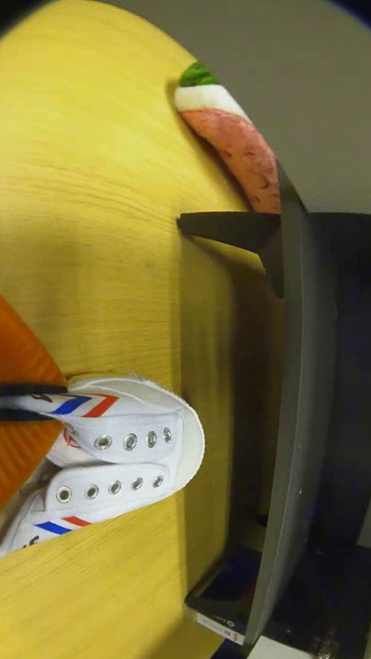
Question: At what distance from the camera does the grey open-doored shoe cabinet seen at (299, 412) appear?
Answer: 195 mm.

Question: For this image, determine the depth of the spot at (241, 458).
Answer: 367 mm.

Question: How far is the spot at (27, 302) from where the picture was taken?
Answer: 151 mm.

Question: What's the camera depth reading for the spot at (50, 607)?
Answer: 126 mm.

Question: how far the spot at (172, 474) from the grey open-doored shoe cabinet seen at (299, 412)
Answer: 113 mm.

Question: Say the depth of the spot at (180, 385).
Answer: 265 mm.

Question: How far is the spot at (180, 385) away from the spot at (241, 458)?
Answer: 183 mm.

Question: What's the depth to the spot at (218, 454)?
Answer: 317 mm.

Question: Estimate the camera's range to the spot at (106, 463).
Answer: 142 mm.

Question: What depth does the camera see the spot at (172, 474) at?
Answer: 175 mm.

